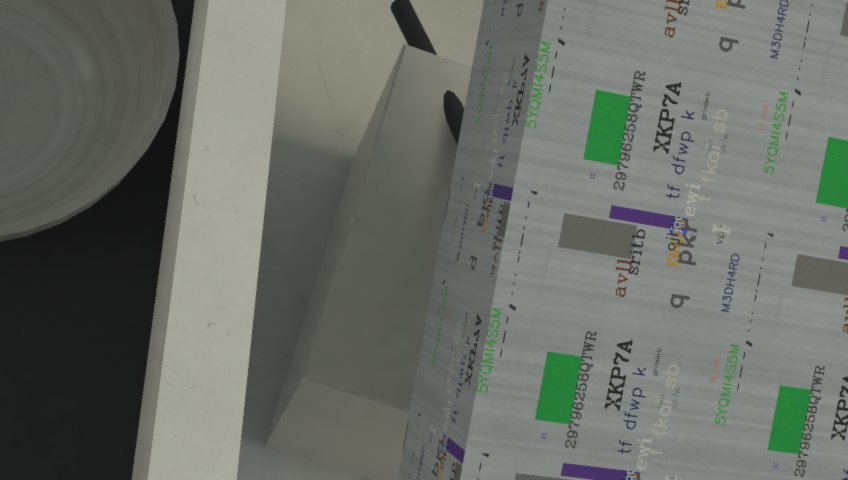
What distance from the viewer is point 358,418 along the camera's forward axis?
1.267 feet

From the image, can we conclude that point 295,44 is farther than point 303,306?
Yes

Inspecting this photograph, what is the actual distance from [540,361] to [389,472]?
0.167 meters

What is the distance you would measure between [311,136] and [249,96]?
0.792ft

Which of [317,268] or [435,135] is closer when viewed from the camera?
[435,135]

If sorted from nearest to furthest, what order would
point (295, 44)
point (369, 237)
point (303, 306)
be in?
point (369, 237) → point (303, 306) → point (295, 44)

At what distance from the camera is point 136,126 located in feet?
1.448

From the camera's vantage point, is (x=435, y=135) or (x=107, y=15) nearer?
(x=435, y=135)

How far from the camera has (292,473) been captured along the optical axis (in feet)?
1.437

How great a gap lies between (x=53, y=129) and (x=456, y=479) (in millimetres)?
239

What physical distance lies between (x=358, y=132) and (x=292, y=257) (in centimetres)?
5.1

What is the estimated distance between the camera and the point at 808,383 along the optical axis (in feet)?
0.946

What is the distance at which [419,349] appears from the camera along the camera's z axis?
37.6cm

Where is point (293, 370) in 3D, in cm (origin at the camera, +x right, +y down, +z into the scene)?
(-3.8, 3.8, 42.0)

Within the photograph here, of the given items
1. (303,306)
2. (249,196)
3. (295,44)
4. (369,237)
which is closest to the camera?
(249,196)

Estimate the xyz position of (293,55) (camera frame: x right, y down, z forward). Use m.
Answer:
(-0.045, -0.063, 0.489)

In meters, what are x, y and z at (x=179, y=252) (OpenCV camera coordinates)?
(-0.039, 0.002, 0.226)

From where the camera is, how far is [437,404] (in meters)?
0.291

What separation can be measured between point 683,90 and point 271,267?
21.4 centimetres

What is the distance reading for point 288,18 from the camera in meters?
0.494

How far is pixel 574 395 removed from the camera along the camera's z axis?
0.275m

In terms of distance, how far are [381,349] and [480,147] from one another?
0.099 m

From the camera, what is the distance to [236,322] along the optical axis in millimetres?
224
